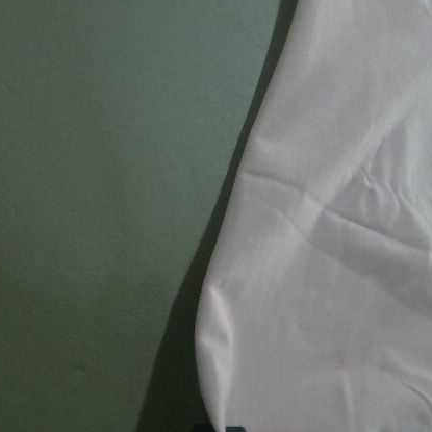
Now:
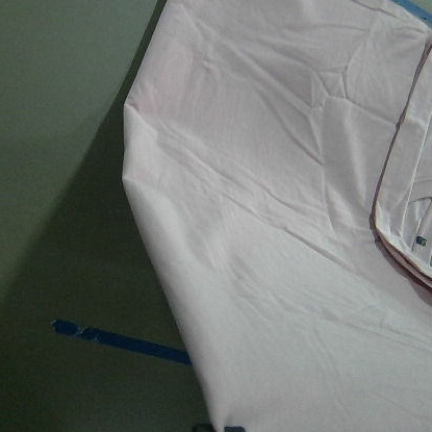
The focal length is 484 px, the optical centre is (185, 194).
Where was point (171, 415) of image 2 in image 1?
out of view
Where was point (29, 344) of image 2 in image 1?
out of view
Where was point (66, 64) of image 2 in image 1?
[115, 66]
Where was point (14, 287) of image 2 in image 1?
out of view
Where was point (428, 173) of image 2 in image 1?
out of view
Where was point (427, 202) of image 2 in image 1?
out of view
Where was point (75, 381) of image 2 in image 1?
out of view
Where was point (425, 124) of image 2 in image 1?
out of view
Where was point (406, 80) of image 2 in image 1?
out of view
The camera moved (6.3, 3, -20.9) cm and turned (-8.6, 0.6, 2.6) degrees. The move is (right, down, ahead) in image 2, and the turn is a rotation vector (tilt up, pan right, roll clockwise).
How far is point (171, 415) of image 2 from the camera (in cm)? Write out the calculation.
Same point in image 1: out of view, so can't triangulate
Depth: about 39.8 cm
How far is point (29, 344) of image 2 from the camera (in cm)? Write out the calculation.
Same point in image 1: out of view, so can't triangulate
Depth: about 36.2 cm
